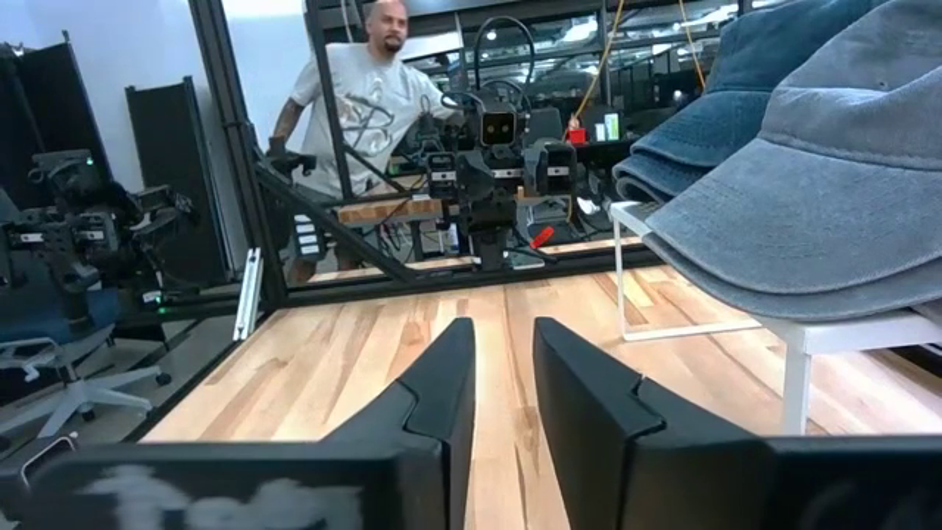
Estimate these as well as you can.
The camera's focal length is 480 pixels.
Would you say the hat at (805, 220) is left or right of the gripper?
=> right
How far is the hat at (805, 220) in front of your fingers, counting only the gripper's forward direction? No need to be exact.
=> 0.10 meters
